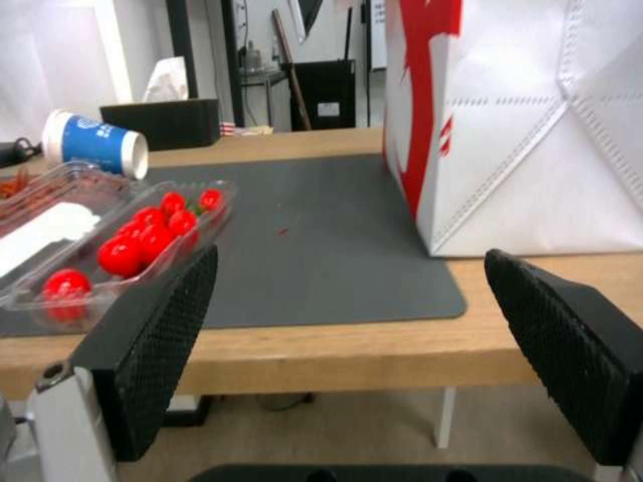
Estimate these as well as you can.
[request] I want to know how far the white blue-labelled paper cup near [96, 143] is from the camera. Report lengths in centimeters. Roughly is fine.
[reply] Somewhere near 49 centimeters.
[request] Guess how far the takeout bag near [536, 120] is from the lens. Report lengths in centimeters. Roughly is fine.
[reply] 23 centimeters from the camera.
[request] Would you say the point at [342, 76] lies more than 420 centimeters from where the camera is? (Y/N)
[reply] N
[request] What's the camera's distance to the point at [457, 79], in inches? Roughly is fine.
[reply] 9 inches.
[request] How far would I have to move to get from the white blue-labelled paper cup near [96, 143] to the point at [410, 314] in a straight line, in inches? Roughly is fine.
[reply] approx 20 inches
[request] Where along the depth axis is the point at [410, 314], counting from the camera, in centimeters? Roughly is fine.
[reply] It's 22 centimeters away.
